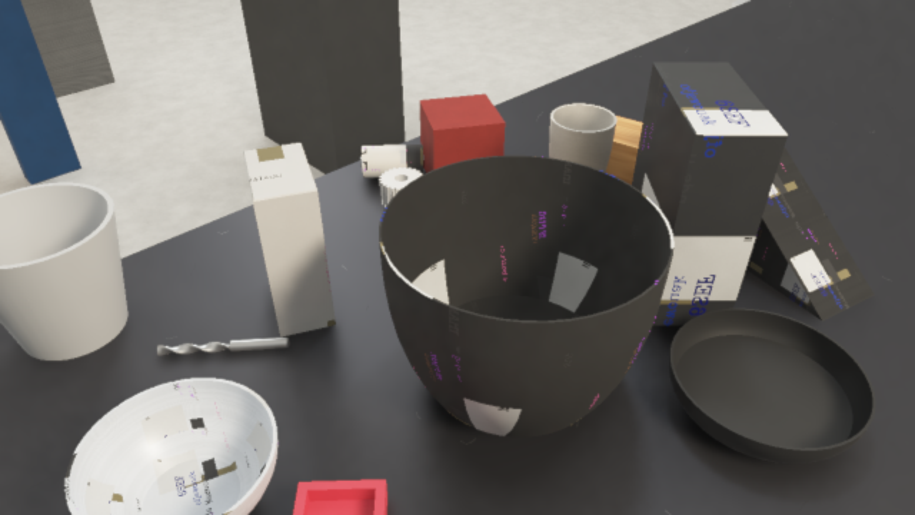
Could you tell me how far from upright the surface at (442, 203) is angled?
3 deg.

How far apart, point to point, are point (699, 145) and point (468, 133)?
8.4 in.

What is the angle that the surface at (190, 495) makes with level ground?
0 deg.

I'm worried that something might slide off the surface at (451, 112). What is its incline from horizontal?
0 deg.

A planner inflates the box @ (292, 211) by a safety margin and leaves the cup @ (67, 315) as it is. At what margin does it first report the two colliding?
3.0 in.

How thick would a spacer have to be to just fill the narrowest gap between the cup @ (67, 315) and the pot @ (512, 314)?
6.2 in.

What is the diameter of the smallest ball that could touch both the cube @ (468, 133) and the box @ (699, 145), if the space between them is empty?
4.3 in.

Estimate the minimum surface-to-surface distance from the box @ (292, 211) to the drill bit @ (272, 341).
0.2 in.

